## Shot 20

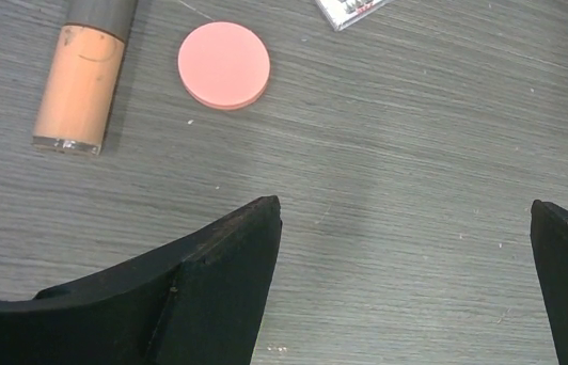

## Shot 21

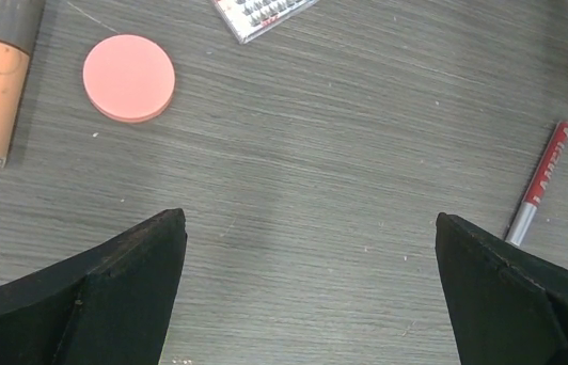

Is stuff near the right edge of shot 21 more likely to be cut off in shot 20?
yes
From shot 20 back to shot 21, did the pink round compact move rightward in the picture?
no
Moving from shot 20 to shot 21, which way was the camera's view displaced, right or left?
right
